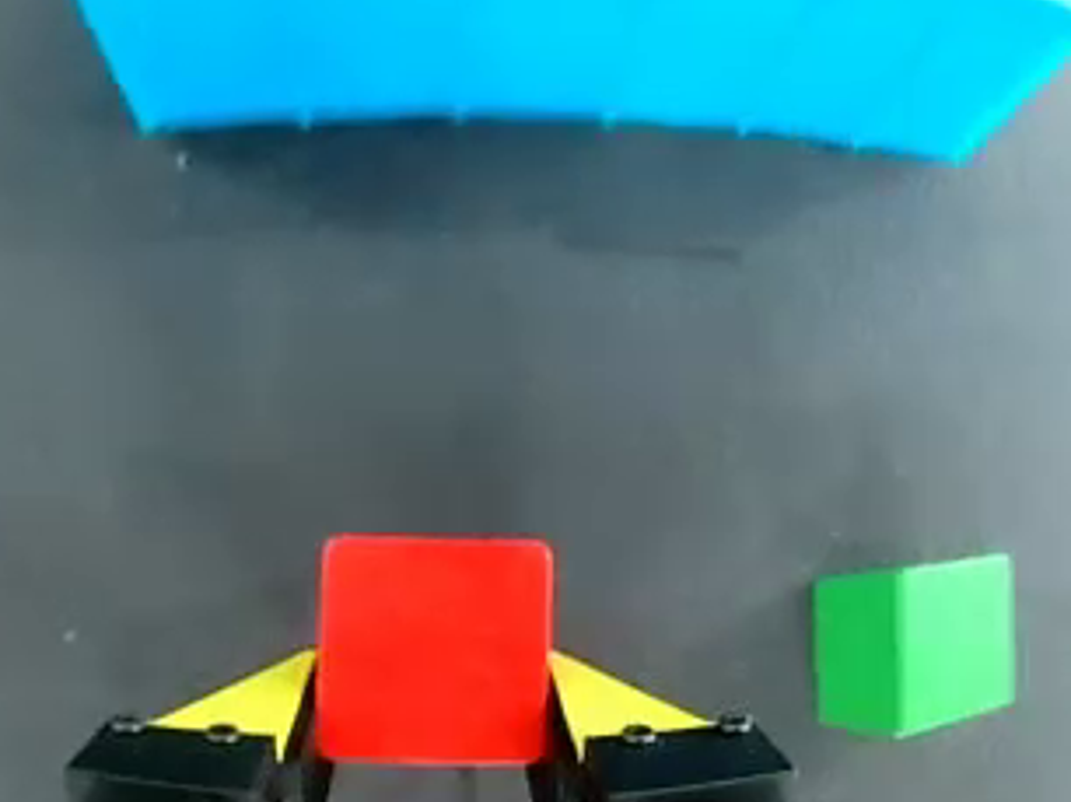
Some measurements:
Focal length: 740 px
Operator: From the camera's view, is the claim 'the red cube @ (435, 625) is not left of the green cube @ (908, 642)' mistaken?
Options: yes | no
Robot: yes
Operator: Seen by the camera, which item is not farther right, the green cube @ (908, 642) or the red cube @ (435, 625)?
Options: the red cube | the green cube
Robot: the red cube
